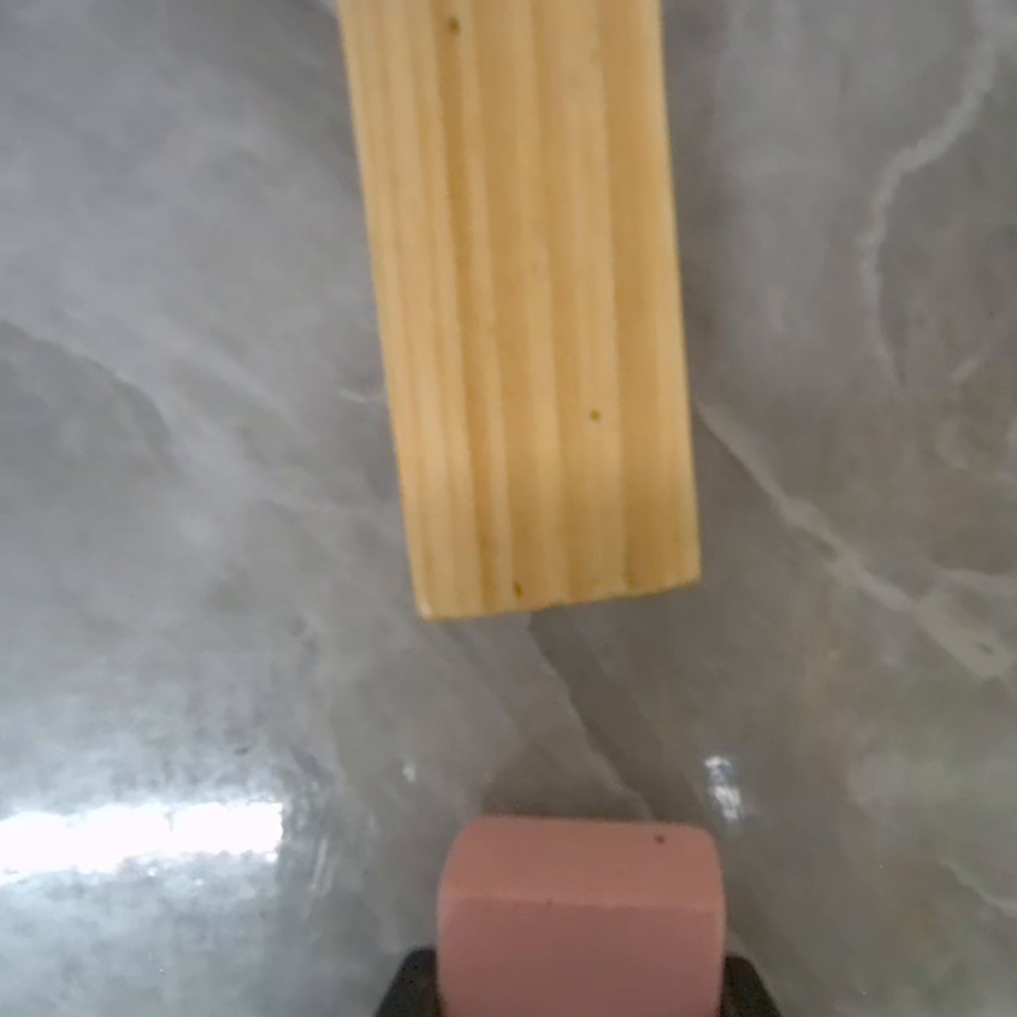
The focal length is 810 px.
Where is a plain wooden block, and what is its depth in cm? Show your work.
Position in the image: (497, 7)
Endpoints: (372, 272), (675, 238)
Size in pixels = √((675 - 372)² + (272 - 238)²) = 305 px
Physical size ≈ 2.9 cm
Depth = focal length × physical size / size in pixels = 810 × 2.9 / 305 = 7.7 cm
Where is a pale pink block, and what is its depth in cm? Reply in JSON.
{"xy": [578, 910], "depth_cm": 8.3}
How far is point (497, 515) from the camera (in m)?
0.080
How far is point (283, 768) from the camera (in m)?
0.096
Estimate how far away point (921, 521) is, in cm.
10.1
